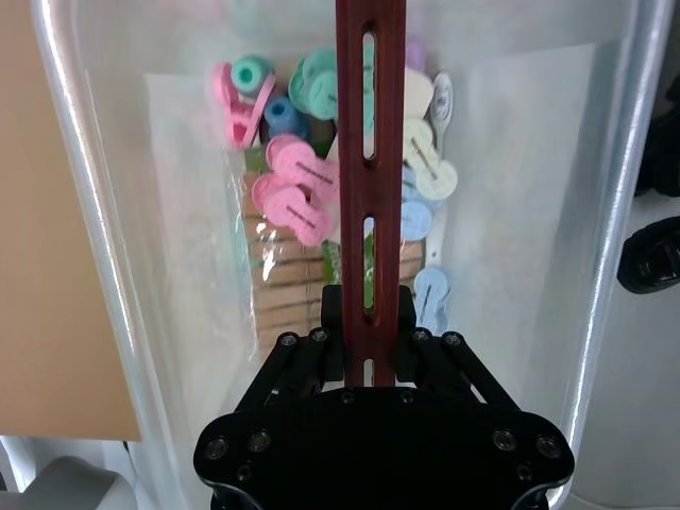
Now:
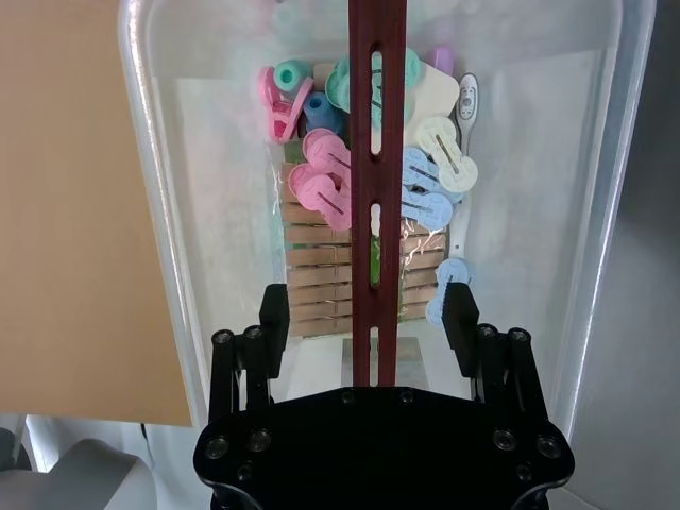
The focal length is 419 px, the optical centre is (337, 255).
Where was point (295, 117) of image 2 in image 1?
[257, 120]
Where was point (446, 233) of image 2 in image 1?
[422, 242]
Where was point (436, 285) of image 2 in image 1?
[414, 295]
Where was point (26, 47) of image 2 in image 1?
out of view
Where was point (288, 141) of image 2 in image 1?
[249, 148]
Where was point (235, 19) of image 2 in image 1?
[187, 17]
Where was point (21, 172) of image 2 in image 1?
out of view
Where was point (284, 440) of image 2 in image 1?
on the gripper
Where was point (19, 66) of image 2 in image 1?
out of view
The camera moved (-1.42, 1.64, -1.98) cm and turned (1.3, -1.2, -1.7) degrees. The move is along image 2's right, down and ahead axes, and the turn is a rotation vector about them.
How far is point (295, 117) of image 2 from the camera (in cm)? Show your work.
In image 1: (257, 120)
Lens distortion: small
Corrected for the turn = (257, 120) rotated by (-1.3, 1.2, 1.7) degrees = (270, 129)
Shift in x = 270 − 295 = -25 px
Pixels from centre = 270 − 337 = -67 px
Depth = (focal length × move right − pixels from centre × move ahead) ÷ shift = (419 × (-1.42) − (-67) × (-1.98)) ÷ (-25) = (-594.98 − 132.66) ÷ (-25) = -727.64 ÷ (-25) = 29.1 cm
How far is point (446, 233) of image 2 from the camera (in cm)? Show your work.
In image 1: (422, 242)
Lens distortion: small
Corrected for the turn = (422, 242) rotated by (-1.3, 1.2, 1.7) degrees = (431, 254)
Shift in y = 254 − 233 = 21 px
Pixels from centre = 254 − 255 = -1 px
Depth = (focal length × move down − pixels from centre × move ahead) ÷ shift = (419 × 1.64 − (-1) × (-1.98)) ÷ 21 = (687.16 − 1.98) ÷ 21 = 685.18 ÷ 21 = 32.6 cm
